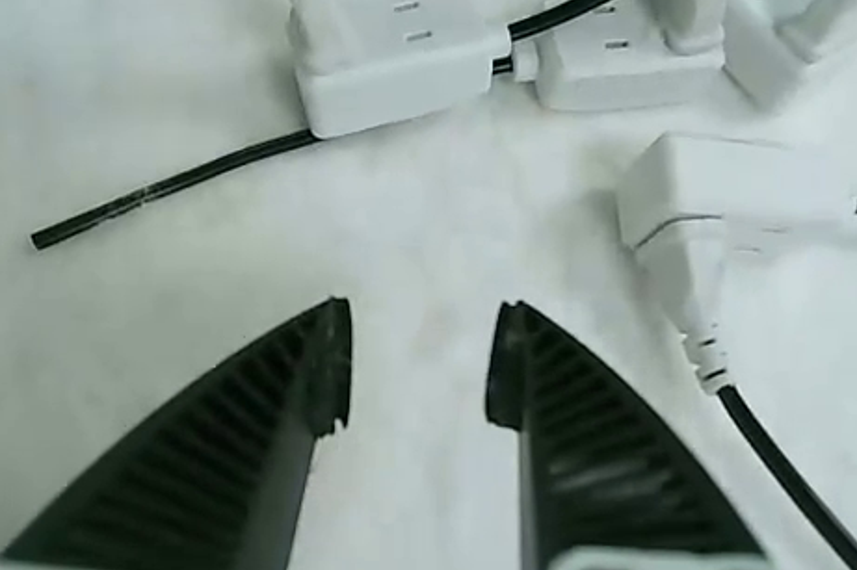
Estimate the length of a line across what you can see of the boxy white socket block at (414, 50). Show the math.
Physical size ≈ 5.8 cm
Edge pixels: (297, 80), (504, 29)
Size in the image = √((504 - 297)² + (80 - 29)²) = 213 px
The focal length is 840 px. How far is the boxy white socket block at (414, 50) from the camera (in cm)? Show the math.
Distance from the camera = focal length · physical size / size in the image = 840 · 5.8 / 213 = 22.9 cm
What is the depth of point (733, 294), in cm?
22.0
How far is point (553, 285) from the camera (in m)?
0.215
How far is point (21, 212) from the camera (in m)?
0.205
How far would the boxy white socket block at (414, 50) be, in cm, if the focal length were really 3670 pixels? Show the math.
Distance from the camera = focal length · physical size / size in the image = 3670 · 5.8 / 213 = 99.9 cm
